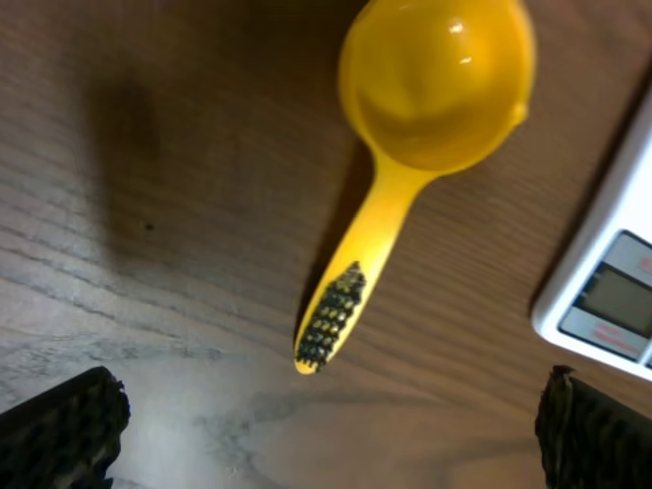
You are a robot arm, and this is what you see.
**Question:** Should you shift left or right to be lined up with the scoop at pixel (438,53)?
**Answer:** right

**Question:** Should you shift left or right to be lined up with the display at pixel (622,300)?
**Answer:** right

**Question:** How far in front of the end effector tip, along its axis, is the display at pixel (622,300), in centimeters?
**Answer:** 10.9

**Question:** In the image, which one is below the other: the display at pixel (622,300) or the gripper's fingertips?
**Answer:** the gripper's fingertips

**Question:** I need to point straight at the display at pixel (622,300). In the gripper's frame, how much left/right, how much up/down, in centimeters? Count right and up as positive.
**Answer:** 13.9, -4.6

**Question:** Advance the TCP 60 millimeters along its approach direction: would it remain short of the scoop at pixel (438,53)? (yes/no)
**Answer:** yes

